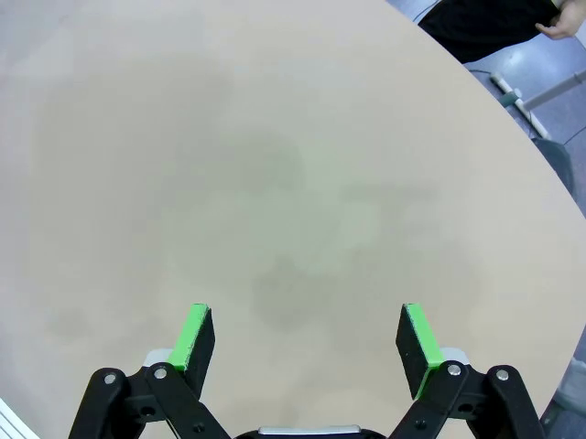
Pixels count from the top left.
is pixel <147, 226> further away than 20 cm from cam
yes
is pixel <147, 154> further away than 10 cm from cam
yes
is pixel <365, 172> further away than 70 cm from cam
no
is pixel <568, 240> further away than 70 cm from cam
no
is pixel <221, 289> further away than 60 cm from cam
no
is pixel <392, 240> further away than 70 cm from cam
no
